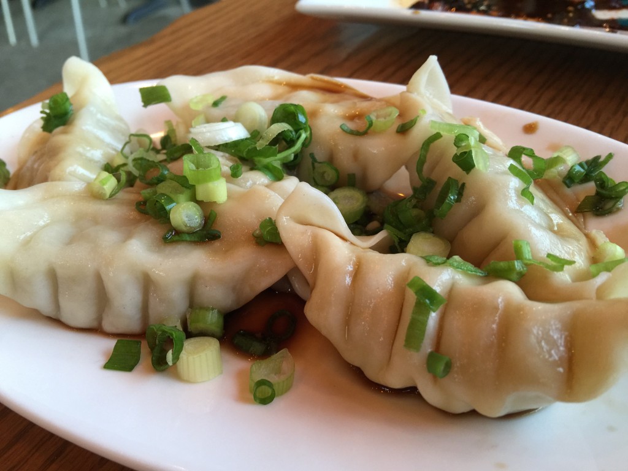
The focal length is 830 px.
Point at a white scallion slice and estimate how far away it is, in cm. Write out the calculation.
Pixel: (218, 132)
Opposite edges: (189, 135), (248, 131)
Size in the image = sqrt((248 - 189)^2 + (135 - 131)^2) = 59 px
Actual size ≈ 1.7 cm
Depth = focal length * actual size / size in the image = 830 * 1.7 / 59 = 23.9 cm
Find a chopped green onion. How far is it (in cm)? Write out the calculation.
Pixel: (421, 312)
Opposite edges: (413, 350), (426, 283)
Size in the image = sqrt((426 - 413)^2 + (350 - 283)^2) = 68 px
Actual size ≈ 1.5 cm
Depth = focal length * actual size / size in the image = 830 * 1.5 / 68 = 18.3 cm
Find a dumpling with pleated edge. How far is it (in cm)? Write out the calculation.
Pixel: (76, 135)
Opposite edges: (21, 187), (108, 82)
Size in the image = sqrt((108 - 21)^2 + (187 - 82)^2) = 136 px
Actual size ≈ 4.3 cm
Depth = focal length * actual size / size in the image = 830 * 4.3 / 136 = 26.2 cm
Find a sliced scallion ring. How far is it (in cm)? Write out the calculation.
Pixel: (273, 372)
Opposite edges: (249, 381), (294, 365)
Size in the image = sqrt((294 - 249)^2 + (381 - 365)^2) = 48 px
Actual size ≈ 1.1 cm
Depth = focal length * actual size / size in the image = 830 * 1.1 / 48 = 19.0 cm
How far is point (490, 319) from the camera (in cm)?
17.9
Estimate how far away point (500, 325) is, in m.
0.178
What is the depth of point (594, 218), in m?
0.225
